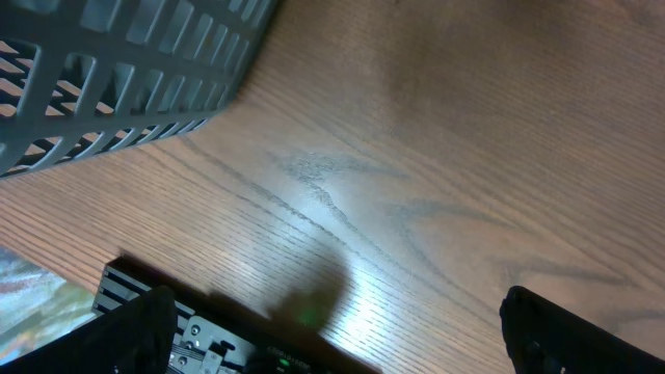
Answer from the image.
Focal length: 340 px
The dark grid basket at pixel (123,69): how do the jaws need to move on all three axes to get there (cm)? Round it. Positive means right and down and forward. -10, -5, 9
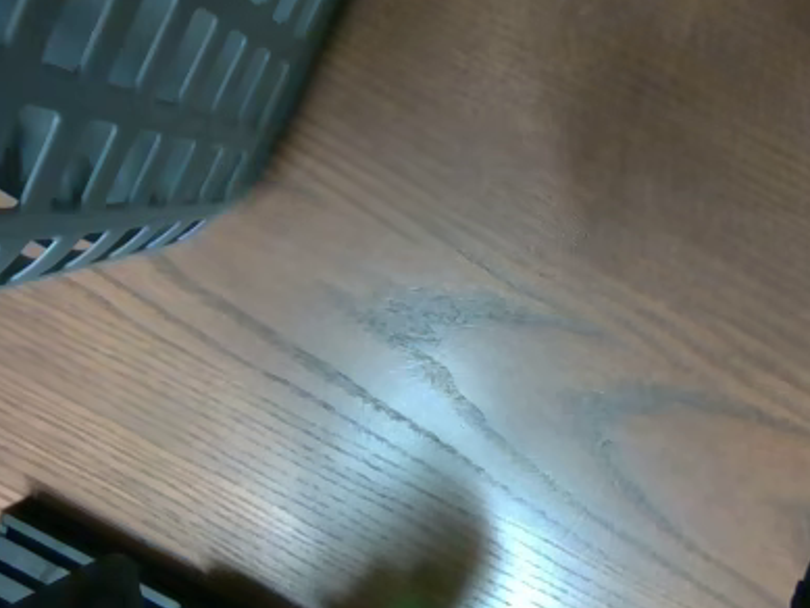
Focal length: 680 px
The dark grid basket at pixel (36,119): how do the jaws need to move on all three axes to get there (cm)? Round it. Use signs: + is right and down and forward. -10, -5, 9
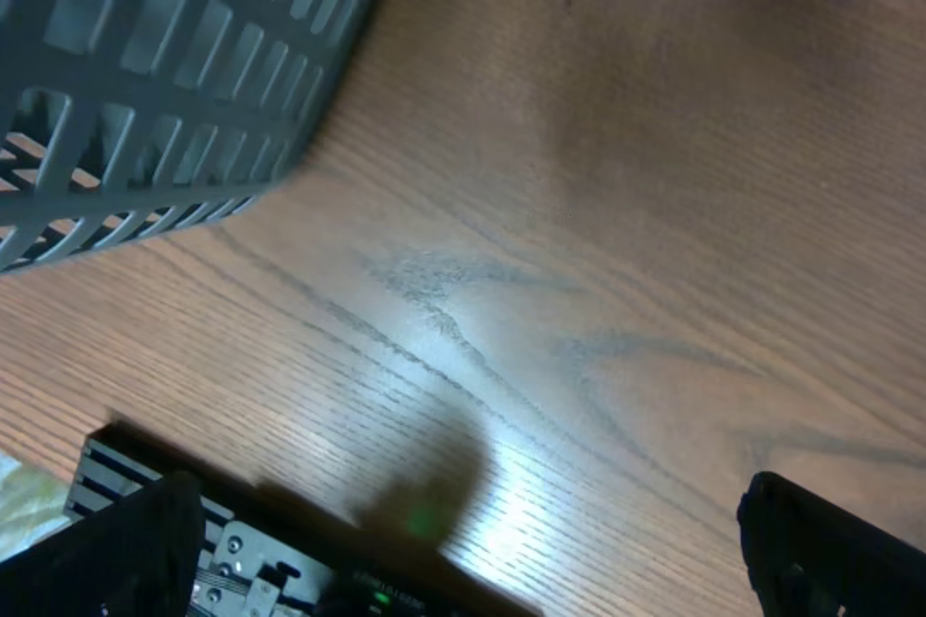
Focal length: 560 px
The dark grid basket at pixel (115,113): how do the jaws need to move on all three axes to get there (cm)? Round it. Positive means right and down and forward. -10, -5, 9
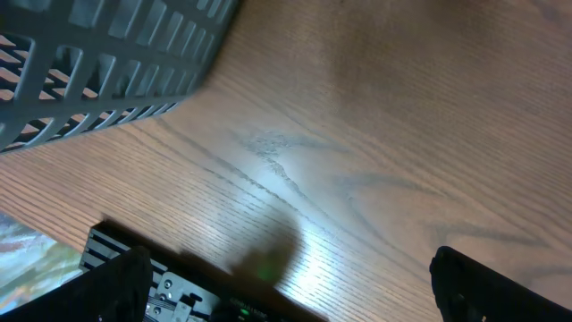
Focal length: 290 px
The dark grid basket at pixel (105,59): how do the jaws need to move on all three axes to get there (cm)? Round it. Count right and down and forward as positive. -10, -5, 9
